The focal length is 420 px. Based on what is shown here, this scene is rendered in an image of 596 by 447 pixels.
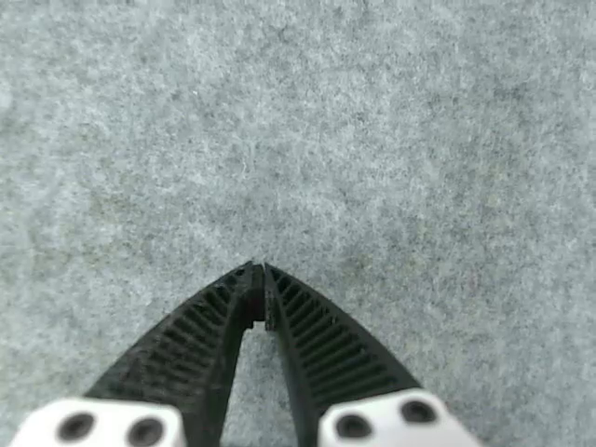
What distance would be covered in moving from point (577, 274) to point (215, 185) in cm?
13.3

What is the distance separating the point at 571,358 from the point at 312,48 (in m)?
0.142

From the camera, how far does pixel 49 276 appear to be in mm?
136

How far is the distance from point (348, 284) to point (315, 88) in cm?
6.9

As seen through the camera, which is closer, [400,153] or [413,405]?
[413,405]

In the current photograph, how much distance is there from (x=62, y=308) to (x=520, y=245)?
0.156 meters

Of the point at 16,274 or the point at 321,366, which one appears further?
the point at 16,274

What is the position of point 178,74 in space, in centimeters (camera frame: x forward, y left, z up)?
(14.3, 3.9, 4.9)

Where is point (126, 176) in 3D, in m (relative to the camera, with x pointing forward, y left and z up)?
(0.140, 0.055, 0.014)

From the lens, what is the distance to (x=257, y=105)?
0.475 ft

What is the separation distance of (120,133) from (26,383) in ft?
0.278

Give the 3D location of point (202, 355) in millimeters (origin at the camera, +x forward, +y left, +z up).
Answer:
(91, 19, -29)

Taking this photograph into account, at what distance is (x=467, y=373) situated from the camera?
5.70 inches

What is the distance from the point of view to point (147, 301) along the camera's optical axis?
138 millimetres

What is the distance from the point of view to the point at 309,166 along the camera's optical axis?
14.5cm

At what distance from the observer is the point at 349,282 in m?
0.144

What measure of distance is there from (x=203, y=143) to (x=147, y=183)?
0.074 ft

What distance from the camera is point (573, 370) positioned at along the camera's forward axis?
14.9 cm

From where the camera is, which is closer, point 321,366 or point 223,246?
point 321,366

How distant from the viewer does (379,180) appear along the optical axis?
14.7 centimetres

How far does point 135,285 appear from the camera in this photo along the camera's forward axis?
138 millimetres
